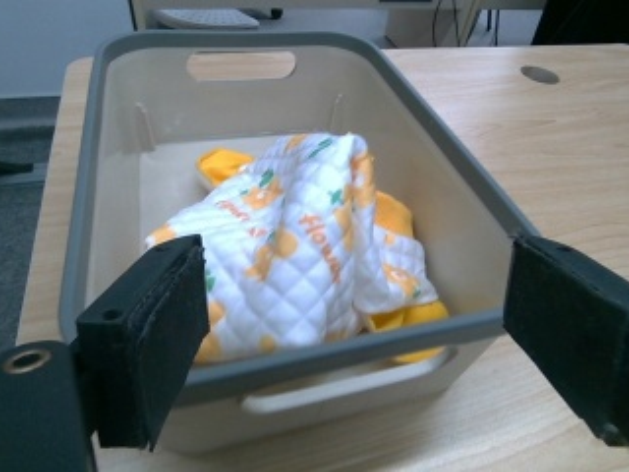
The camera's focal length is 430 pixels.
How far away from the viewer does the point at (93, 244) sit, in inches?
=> Roughly 6.9 in.
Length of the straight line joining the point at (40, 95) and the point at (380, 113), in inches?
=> Close to 53.2 in.
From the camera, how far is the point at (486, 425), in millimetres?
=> Looks like 220 mm.
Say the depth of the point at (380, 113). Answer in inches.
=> About 12.3 in from the camera.
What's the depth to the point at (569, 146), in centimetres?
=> About 42.3 cm from the camera.
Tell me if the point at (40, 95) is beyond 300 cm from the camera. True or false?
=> false
